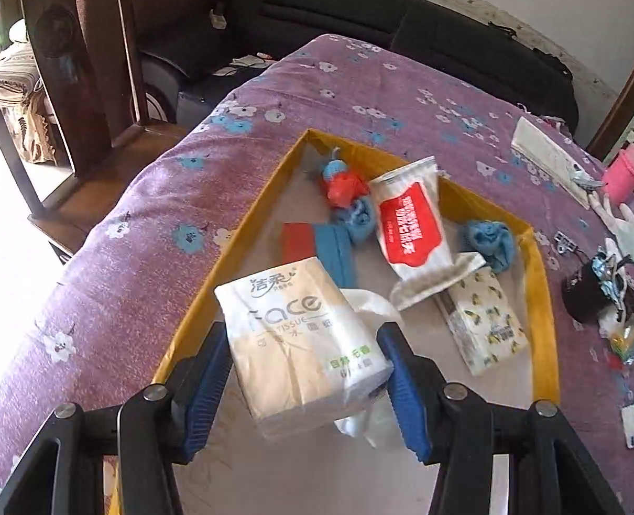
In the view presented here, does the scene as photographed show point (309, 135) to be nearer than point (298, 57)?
Yes

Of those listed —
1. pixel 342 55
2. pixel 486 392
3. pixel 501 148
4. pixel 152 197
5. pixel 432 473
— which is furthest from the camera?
pixel 342 55

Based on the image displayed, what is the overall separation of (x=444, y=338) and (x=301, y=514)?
0.150 metres

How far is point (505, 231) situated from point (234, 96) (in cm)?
31.6

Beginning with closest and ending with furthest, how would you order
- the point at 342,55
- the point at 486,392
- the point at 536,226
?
the point at 486,392, the point at 536,226, the point at 342,55

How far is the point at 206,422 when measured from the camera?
2.98 inches

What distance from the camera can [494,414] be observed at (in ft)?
0.223

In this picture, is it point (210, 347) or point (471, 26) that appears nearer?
point (210, 347)

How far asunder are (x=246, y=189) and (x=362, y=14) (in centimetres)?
137.5

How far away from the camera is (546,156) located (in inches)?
18.58

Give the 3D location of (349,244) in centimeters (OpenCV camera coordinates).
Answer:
(2.2, -0.9, 22.2)

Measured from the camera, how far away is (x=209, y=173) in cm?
24.4

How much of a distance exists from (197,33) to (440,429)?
1.488 m

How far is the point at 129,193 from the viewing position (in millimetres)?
224

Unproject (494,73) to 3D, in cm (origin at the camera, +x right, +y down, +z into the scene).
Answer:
(84.1, -84.4, 115.6)

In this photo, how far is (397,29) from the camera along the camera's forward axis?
3.739 ft

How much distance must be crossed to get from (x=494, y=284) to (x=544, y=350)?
67 mm

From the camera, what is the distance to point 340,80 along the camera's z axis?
1.370ft

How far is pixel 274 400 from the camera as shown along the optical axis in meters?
0.090

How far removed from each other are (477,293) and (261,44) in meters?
1.456

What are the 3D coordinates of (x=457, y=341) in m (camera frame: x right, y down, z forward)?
(0.100, 0.060, 0.209)

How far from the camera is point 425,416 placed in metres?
0.067
